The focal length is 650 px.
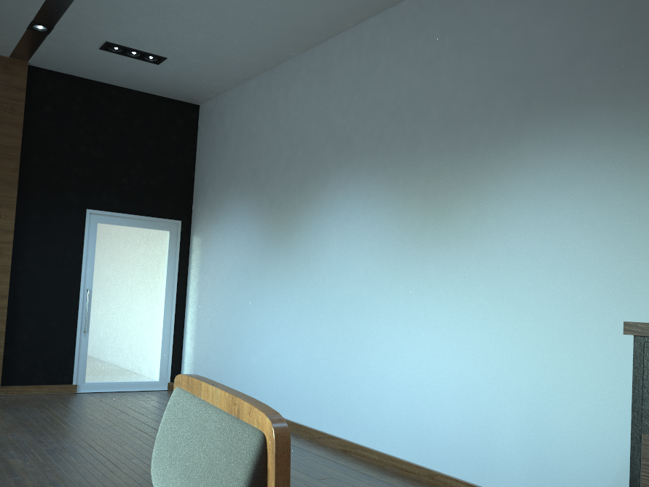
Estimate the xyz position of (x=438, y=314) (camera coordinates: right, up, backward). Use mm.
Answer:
(818, -513, -4663)

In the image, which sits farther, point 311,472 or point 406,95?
point 406,95

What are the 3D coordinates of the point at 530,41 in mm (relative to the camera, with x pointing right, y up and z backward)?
(1331, 1305, -4250)

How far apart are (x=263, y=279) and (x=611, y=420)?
155 inches

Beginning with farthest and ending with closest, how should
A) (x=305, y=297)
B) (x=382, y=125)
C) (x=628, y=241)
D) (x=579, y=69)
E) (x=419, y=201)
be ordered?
(x=305, y=297) → (x=382, y=125) → (x=419, y=201) → (x=579, y=69) → (x=628, y=241)

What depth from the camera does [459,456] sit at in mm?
4365

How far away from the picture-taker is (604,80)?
12.4ft

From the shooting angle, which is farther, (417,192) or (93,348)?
(93,348)

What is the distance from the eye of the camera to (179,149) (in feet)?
27.3

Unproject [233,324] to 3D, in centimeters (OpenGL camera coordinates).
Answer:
(-102, -91, -717)

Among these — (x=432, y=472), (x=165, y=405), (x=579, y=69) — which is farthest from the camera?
(x=165, y=405)

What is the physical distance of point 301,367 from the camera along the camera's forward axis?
600 centimetres

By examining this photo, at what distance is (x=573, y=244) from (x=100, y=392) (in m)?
5.85

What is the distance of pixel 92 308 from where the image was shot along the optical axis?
7.61 m

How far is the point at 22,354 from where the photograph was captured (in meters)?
7.11

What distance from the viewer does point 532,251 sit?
4067 millimetres

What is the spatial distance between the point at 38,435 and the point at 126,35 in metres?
3.80

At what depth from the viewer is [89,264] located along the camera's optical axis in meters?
7.58

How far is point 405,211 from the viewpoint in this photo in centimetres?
506

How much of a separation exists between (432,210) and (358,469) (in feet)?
6.61

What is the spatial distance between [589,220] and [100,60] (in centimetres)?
546

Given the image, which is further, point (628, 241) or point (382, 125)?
point (382, 125)

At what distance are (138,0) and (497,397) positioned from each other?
433cm
